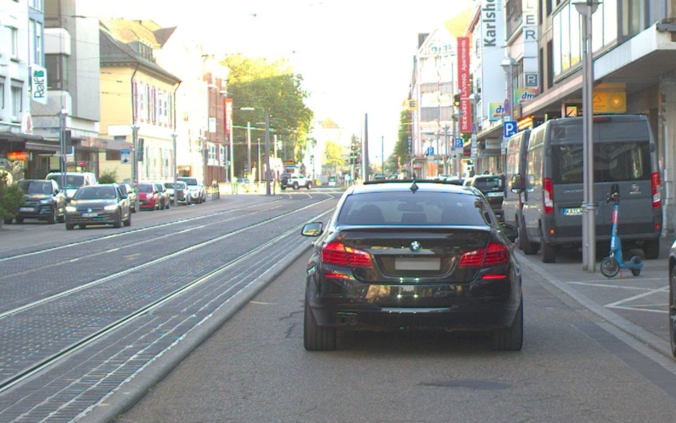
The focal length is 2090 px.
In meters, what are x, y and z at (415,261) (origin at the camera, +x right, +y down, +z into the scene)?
(0.62, 0.40, 16.67)

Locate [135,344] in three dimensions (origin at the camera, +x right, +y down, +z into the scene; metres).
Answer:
(-1.78, 1.16, 18.44)

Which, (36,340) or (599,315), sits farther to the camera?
(599,315)

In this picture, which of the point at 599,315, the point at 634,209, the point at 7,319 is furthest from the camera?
the point at 634,209

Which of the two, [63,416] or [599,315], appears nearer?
[63,416]

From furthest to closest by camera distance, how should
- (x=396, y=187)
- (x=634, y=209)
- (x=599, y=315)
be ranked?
1. (x=634, y=209)
2. (x=599, y=315)
3. (x=396, y=187)

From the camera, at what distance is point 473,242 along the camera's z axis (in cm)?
1688

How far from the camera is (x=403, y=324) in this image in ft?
55.3

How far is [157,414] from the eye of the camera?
13.9 meters

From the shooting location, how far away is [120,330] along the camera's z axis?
20.2 meters

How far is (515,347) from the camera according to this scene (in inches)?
687

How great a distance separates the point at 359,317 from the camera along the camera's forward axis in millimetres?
16798

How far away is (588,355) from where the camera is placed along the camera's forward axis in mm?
18453

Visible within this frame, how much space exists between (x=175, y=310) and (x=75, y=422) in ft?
34.5

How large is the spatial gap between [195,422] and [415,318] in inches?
147

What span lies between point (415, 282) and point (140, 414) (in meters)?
3.79

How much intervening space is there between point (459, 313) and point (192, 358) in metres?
2.23

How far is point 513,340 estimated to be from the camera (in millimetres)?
16973

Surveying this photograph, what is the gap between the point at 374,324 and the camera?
55.2ft

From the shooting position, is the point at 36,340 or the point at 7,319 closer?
the point at 36,340

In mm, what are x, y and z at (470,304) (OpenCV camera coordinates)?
(1064, 743, 16806)

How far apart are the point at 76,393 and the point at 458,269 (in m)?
3.69

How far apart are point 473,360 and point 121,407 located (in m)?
4.94
